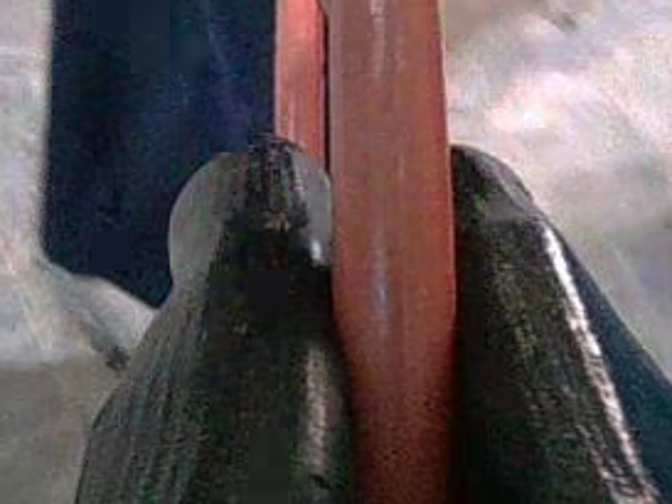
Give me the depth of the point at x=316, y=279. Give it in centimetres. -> 6.8 cm
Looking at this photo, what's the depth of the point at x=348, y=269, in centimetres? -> 6.7 cm
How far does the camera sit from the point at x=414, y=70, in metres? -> 0.069 m
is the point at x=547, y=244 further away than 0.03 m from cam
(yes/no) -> yes
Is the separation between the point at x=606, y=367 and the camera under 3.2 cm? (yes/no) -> no
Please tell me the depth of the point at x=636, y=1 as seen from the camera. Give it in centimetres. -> 99.3 cm
